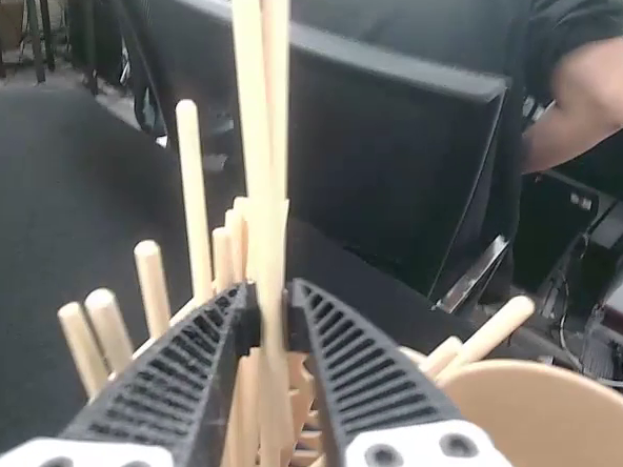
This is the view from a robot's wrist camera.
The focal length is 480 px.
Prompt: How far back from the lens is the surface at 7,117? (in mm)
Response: approximately 459 mm

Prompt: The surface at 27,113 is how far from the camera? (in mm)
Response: approximately 470 mm

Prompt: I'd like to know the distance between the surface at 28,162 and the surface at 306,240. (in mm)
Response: approximately 251 mm

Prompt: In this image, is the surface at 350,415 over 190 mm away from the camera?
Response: no

